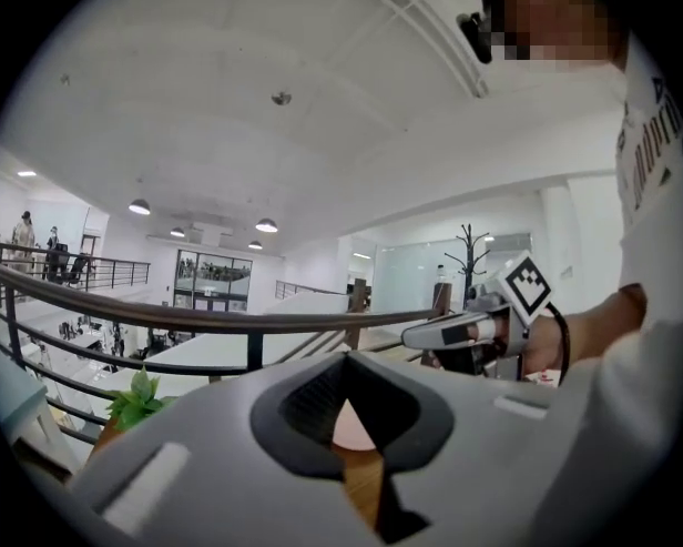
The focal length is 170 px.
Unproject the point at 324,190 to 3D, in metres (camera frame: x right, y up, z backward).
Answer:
(-0.411, 2.005, -3.742)

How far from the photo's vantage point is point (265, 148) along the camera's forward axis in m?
2.530

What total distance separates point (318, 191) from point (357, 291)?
2806mm

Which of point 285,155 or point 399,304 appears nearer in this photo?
point 285,155

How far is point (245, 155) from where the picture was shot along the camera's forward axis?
8.799ft

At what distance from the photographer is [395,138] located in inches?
81.88

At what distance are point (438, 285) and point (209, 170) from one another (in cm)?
508.8

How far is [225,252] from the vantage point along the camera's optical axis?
217.86 inches

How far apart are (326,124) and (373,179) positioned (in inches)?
45.17

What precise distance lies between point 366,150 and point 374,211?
1.278 meters

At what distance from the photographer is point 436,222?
326.6 cm

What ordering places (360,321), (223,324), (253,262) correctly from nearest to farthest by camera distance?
1. (223,324)
2. (360,321)
3. (253,262)

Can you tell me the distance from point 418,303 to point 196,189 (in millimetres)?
6696

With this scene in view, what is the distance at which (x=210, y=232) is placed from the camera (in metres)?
4.795

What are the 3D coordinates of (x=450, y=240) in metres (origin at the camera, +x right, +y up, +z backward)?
(2.319, 0.701, -3.143)

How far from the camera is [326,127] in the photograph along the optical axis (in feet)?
6.904

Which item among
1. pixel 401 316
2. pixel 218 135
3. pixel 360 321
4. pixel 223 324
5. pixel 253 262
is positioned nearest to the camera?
pixel 223 324

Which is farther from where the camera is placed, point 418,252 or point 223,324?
point 418,252

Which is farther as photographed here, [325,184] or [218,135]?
[325,184]

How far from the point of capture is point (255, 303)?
225.12 inches

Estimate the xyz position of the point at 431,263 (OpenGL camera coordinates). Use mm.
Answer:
(2020, 220, -3464)

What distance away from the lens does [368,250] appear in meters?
4.466

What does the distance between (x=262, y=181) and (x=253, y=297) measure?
4057 millimetres
